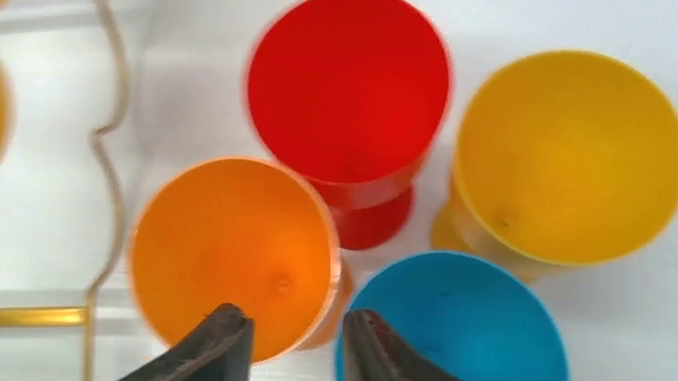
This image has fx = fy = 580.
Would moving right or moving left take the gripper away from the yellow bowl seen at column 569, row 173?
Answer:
left
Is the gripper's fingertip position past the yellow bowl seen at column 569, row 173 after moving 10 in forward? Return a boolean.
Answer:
true
